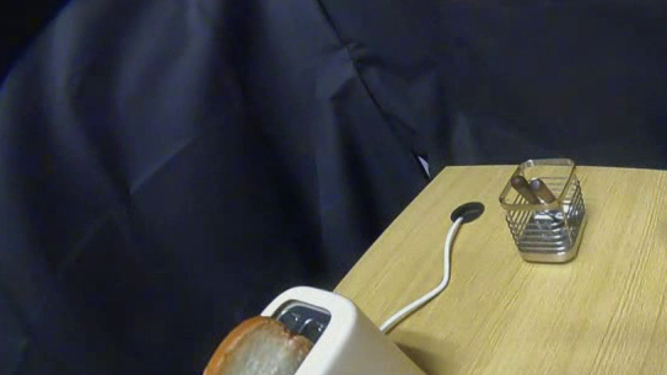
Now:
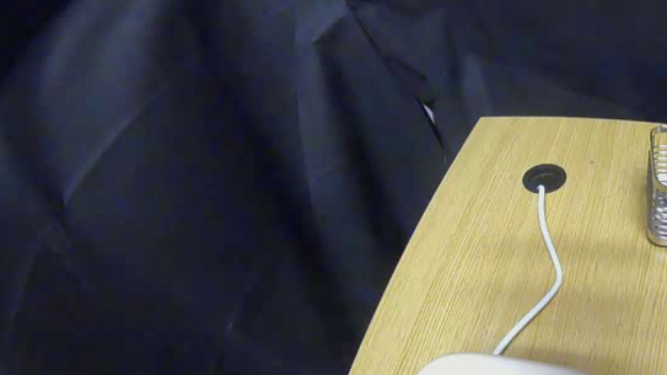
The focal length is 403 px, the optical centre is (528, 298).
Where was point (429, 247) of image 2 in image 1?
[371, 262]
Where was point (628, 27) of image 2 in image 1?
[563, 83]
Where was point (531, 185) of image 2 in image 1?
[455, 217]
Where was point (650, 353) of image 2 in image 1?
[484, 348]
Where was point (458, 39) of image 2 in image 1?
[447, 100]
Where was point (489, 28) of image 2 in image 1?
[467, 90]
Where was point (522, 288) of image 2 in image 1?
[417, 290]
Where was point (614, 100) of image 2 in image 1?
[567, 151]
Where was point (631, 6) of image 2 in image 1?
[562, 63]
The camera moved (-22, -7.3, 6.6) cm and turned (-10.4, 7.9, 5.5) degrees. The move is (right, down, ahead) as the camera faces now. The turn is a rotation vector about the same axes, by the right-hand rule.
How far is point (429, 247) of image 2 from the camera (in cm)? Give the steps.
In image 1: (371, 262)
Lens distortion: too large to triangulate
Depth ≈ 49.0 cm
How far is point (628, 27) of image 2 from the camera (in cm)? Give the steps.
In image 1: (563, 83)
Lens distortion: too large to triangulate
Depth ≈ 47.6 cm
